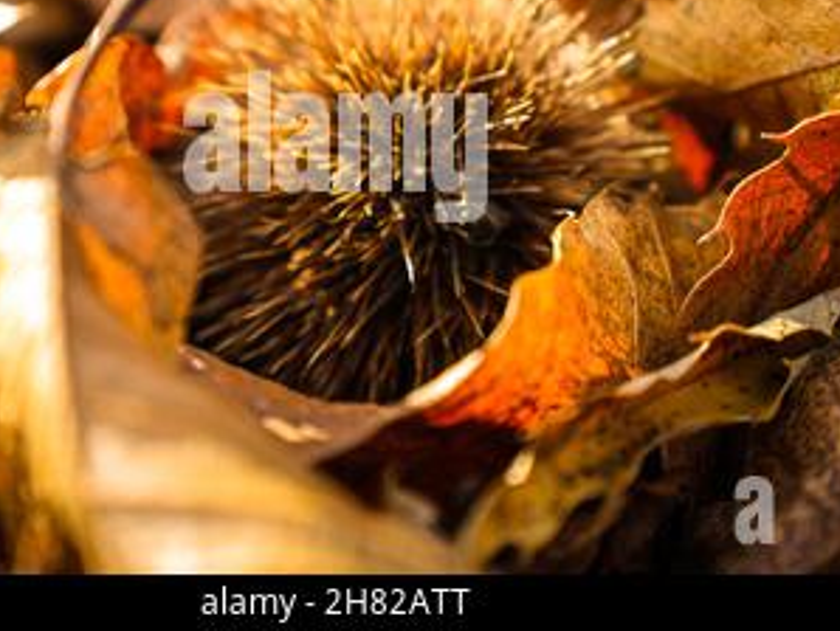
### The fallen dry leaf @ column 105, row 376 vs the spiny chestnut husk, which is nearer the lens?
The fallen dry leaf

